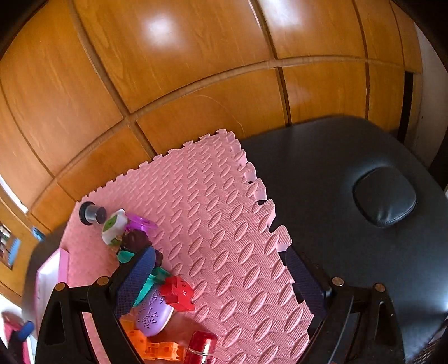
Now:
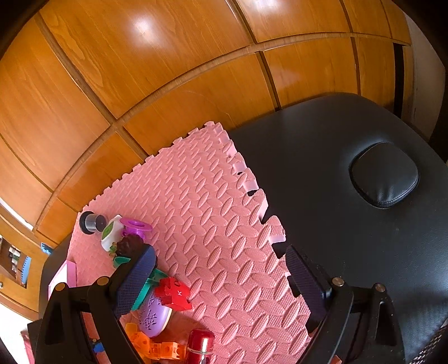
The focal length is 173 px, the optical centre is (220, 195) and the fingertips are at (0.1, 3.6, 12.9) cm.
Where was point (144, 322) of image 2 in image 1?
[142, 320]
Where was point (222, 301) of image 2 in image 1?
[226, 304]
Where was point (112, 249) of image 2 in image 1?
[113, 243]
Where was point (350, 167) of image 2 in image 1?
[353, 187]
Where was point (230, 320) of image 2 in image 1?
[233, 323]
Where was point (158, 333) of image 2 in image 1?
[157, 333]
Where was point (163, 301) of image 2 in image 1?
[167, 300]
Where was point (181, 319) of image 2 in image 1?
[181, 319]
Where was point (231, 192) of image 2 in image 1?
[242, 199]
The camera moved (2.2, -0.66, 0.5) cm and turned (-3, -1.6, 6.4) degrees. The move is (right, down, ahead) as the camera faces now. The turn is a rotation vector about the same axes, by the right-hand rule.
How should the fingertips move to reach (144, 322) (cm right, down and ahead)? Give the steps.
Match in image 1: (142, 320)
Lens distortion: too large to triangulate
Depth ≈ 14.7 cm
Right of the camera ≈ -9.0 cm
Down from the camera ≈ 14.9 cm
Offset = (right, down, depth) − fingertips = (-9.0, 14.9, 14.7) − (0.1, 3.6, 12.9) = (-9.1, 11.3, 1.8) cm
Between the fingers? no
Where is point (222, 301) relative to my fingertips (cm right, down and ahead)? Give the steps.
Match in image 1: (226, 304)
Lens distortion: too large to triangulate
Depth ≈ 16.1 cm
Right of the camera ≈ 0.2 cm
Down from the camera ≈ 11.4 cm
Offset = (right, down, depth) − fingertips = (0.2, 11.4, 16.1) − (0.1, 3.6, 12.9) = (0.1, 7.8, 3.2) cm
Between the fingers? no
